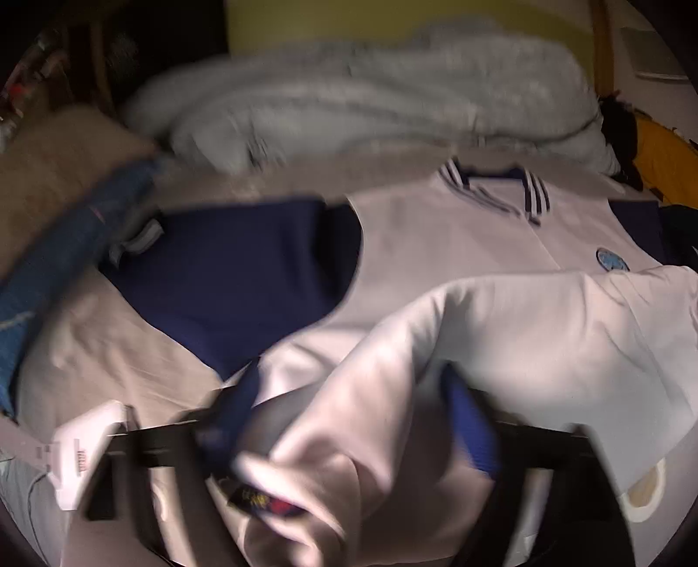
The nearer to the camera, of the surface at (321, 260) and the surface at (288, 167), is the surface at (321, 260).
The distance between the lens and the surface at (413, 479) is 0.106 meters.
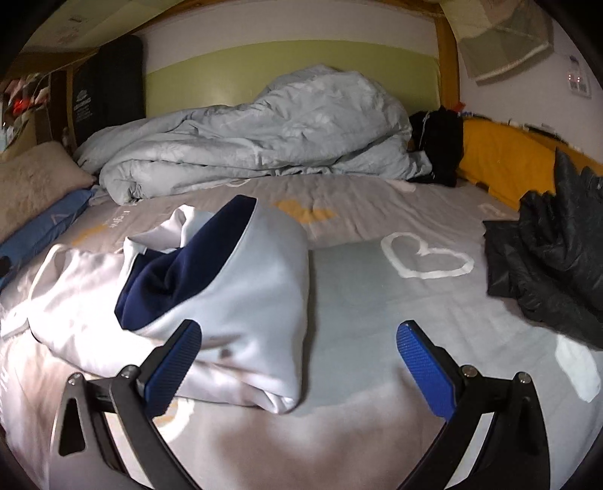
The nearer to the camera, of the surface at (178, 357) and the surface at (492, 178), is the surface at (178, 357).
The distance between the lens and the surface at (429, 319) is 0.194 meters.
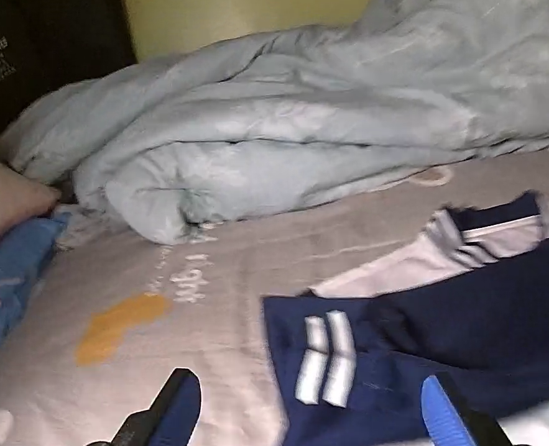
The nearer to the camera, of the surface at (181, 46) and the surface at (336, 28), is the surface at (336, 28).
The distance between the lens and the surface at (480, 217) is 0.401 meters.
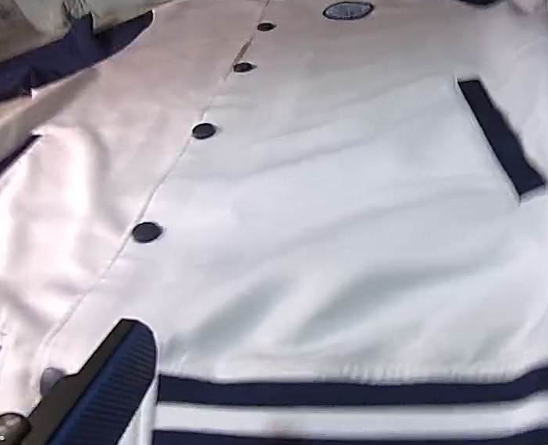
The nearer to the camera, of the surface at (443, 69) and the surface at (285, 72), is the surface at (443, 69).
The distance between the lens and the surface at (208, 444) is 0.167 meters.
